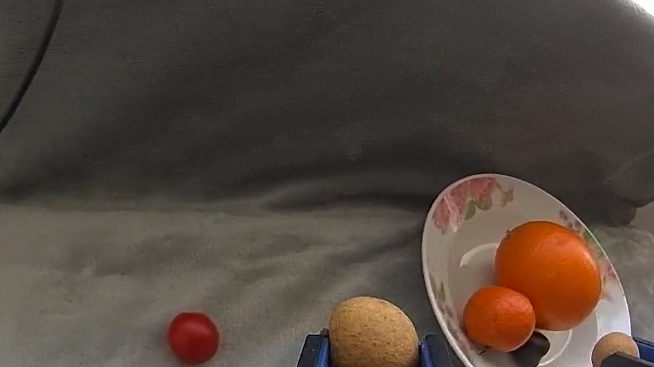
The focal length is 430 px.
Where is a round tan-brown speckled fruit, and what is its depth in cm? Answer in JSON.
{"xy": [373, 338], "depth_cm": 11.2}
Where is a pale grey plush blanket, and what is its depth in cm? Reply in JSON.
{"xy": [300, 36], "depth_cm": 18.6}
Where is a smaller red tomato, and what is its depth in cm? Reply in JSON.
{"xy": [193, 334], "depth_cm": 17.7}
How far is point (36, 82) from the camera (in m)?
0.159
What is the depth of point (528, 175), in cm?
31.9
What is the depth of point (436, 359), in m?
0.108
